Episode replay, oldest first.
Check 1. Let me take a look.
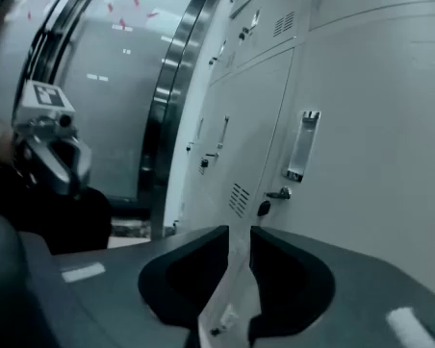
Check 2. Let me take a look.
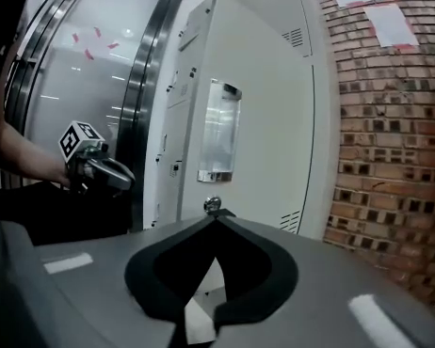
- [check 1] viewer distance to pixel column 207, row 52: 66.4 cm
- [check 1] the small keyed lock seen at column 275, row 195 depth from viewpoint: 22.5 cm
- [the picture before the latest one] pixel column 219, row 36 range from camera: 64.1 cm
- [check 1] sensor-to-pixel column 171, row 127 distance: 75.5 cm
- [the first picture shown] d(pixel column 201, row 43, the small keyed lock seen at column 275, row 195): 89.2 cm
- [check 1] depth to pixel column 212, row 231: 9.6 cm
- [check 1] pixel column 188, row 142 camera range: 79.4 cm
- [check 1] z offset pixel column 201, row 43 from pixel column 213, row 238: 55.6 cm
